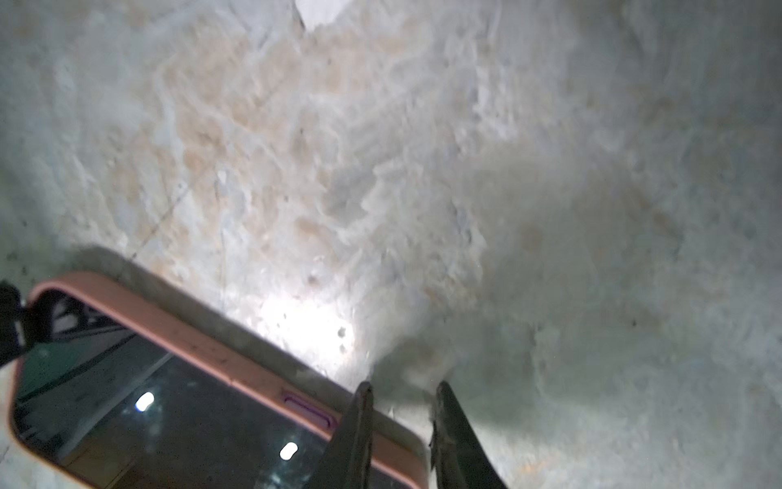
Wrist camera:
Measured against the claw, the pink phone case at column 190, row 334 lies left.
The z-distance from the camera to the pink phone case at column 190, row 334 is 10 centimeters.
